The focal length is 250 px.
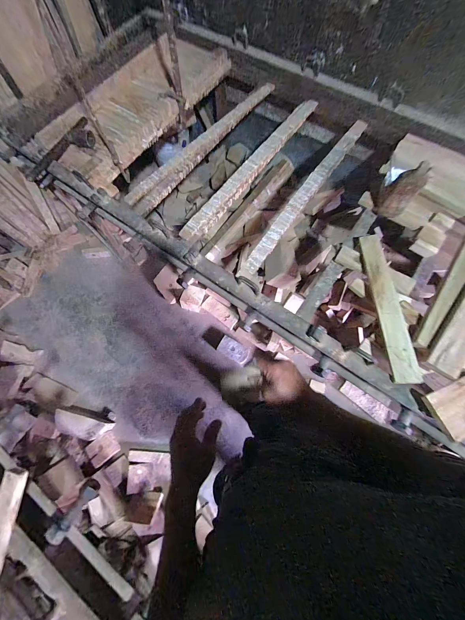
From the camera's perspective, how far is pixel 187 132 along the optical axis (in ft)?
5.32

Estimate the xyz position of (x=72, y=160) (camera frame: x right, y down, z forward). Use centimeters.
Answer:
(-68.0, -63.5, 106.6)

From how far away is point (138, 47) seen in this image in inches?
47.68

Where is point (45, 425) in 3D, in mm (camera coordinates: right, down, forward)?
(-1016, 629, 1366)

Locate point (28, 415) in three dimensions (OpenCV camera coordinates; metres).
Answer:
(-1.118, 0.579, 1.376)

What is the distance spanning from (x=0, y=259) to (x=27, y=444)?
1.22 metres

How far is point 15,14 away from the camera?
1215mm

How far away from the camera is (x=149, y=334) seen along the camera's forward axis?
157.5 centimetres

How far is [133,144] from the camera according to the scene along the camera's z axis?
1059mm

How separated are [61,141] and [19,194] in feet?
2.75

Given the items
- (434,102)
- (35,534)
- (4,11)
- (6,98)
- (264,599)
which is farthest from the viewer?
(6,98)

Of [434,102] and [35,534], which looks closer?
[35,534]

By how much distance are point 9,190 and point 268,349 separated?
1872 millimetres

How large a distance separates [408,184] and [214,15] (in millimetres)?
1254

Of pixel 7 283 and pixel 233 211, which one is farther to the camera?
pixel 7 283

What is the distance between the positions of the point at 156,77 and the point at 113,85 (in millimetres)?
236

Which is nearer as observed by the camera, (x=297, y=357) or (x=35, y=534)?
(x=35, y=534)

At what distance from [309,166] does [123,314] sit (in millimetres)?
1438

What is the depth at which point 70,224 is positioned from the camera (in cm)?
175.6

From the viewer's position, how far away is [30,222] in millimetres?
1679

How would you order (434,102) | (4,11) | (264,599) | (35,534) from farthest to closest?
(4,11), (434,102), (35,534), (264,599)

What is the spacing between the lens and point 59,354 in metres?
1.57

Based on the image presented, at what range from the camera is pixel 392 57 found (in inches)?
36.49
